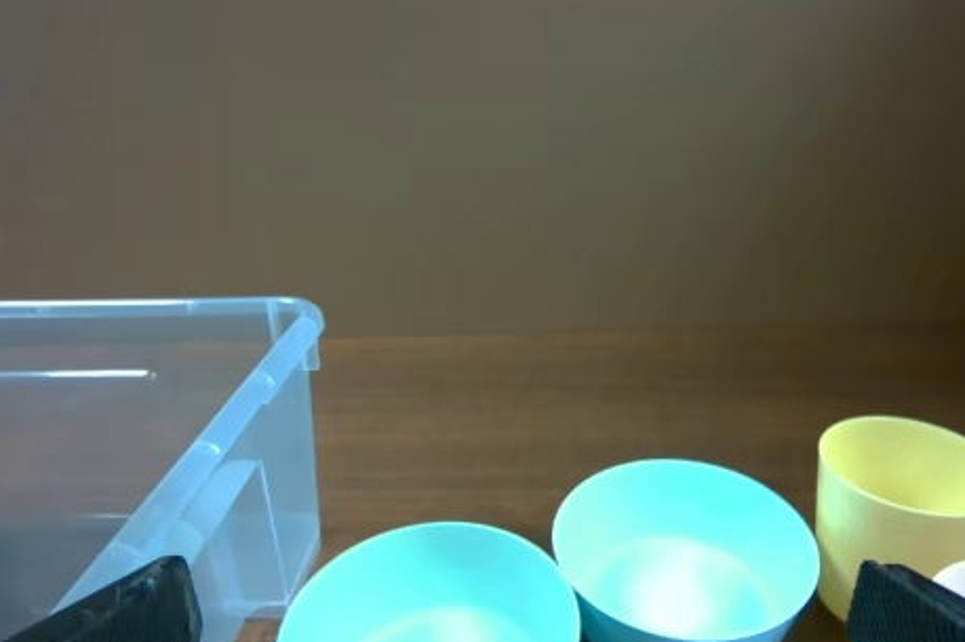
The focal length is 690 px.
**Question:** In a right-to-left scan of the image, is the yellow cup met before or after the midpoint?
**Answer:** Before

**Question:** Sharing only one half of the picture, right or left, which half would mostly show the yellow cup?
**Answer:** Right

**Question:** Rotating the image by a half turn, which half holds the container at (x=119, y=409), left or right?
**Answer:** Right

